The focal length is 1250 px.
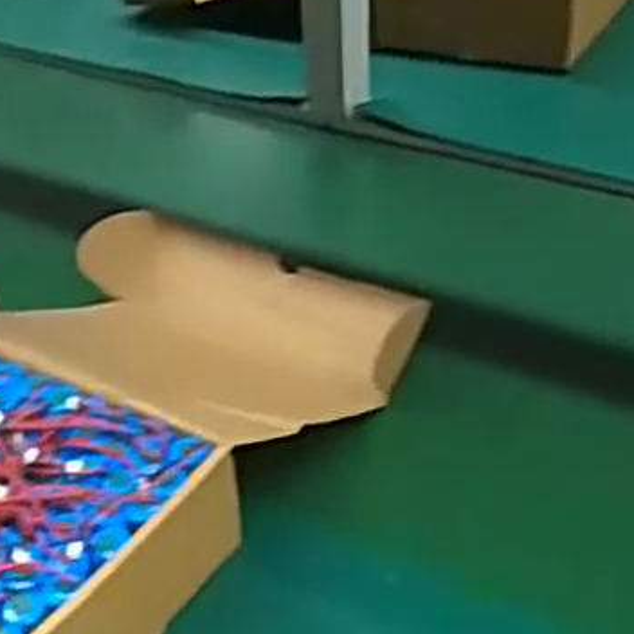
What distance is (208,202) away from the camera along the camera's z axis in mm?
1415

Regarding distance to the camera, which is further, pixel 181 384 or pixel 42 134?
pixel 42 134

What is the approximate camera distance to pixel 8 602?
519mm

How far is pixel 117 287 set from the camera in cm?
79.7

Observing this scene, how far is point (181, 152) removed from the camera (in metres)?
1.418

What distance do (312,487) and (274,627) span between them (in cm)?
9.3

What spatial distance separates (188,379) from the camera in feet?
2.469

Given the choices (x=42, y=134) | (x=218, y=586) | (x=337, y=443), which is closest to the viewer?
(x=218, y=586)

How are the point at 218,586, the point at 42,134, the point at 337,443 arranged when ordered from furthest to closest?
the point at 42,134, the point at 337,443, the point at 218,586

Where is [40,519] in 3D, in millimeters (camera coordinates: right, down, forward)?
(-124, 91, 551)

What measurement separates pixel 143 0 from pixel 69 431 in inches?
27.28

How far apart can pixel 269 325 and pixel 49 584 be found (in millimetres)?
279

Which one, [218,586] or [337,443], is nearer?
[218,586]

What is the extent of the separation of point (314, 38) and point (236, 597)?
51.2 centimetres

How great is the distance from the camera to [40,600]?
51.9cm

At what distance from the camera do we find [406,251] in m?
1.178

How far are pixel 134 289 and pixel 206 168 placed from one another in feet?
2.037

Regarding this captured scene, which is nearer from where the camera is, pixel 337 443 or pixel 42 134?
pixel 337 443

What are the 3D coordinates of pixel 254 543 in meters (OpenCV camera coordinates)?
(-0.031, 0.114, 0.629)

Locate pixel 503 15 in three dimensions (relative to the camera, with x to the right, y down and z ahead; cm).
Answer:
(14.8, -24.2, 105.9)

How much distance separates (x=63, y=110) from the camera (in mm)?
1488

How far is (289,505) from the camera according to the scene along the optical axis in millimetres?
650

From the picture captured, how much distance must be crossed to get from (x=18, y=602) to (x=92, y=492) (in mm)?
67
